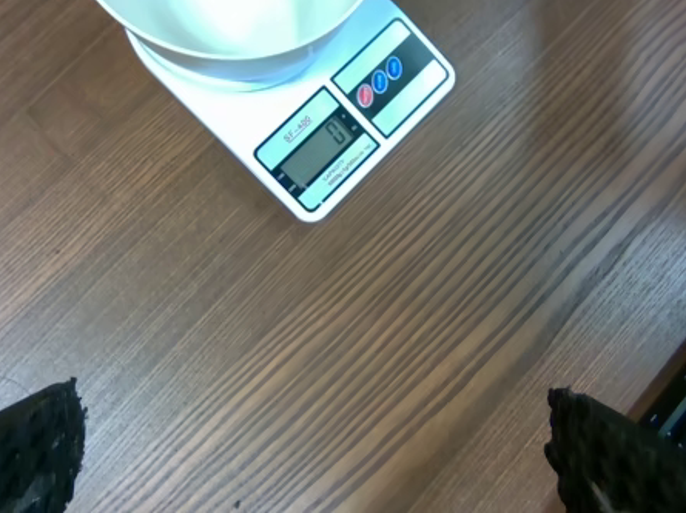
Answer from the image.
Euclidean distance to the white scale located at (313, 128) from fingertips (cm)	26
